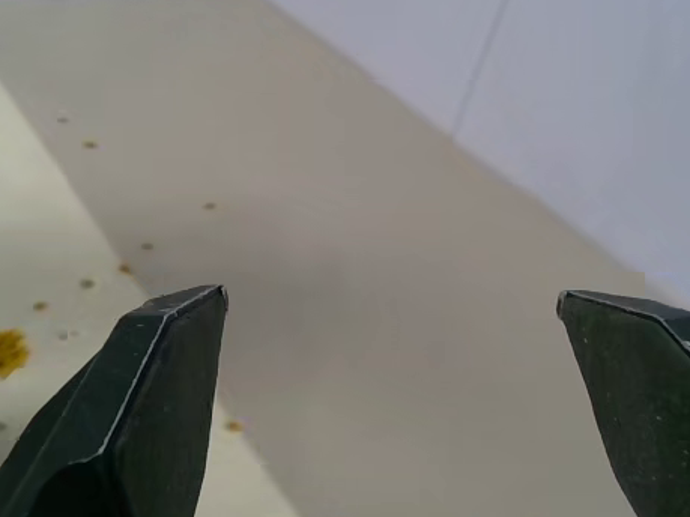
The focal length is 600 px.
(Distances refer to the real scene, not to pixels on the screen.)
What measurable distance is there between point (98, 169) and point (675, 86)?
1.605 feet

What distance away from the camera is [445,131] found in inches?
27.41

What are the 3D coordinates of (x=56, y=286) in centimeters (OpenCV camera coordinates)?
(-19.2, 1.8, 39.7)

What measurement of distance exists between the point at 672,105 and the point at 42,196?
51.9cm

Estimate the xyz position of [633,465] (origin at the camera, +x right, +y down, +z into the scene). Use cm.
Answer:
(4.0, 2.8, 8.2)

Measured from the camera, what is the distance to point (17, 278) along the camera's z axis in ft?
1.29

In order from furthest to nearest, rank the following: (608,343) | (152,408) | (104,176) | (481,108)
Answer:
1. (481,108)
2. (104,176)
3. (608,343)
4. (152,408)

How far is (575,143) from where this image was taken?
572 mm

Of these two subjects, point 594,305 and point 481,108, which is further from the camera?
point 481,108

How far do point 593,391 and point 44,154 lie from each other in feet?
1.68

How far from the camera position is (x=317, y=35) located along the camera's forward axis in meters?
0.81

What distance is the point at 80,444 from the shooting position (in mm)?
59

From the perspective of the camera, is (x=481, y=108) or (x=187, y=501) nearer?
(x=187, y=501)

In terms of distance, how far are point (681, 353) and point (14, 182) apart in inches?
19.61

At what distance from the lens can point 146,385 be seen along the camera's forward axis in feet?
0.22

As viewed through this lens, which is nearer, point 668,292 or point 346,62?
point 668,292

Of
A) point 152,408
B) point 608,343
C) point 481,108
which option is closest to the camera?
point 152,408

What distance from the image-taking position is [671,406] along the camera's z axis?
73 millimetres

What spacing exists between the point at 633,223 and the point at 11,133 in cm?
56.2

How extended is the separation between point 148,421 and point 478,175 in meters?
0.63

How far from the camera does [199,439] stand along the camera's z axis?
0.09 meters

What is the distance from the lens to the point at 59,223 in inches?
17.46

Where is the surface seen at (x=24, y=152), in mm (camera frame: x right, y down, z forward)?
(-267, -89, 494)
